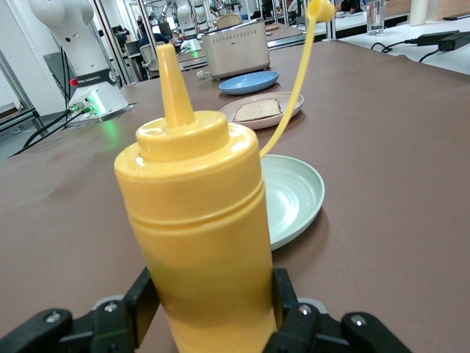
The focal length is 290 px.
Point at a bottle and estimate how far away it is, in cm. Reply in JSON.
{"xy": [192, 184], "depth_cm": 8.9}
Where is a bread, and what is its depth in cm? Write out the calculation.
Location: (265, 108)
Endpoints: (235, 115), (279, 105)
Size in pixels = √((279 − 235)² + (115 − 105)²) = 45 px
Real size ≈ 10.1 cm
Distance = focal length × real size / size in pixels = 290 × 10.1 / 45 = 65.1 cm
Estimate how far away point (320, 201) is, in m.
0.295
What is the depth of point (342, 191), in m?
0.344
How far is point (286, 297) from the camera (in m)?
0.123
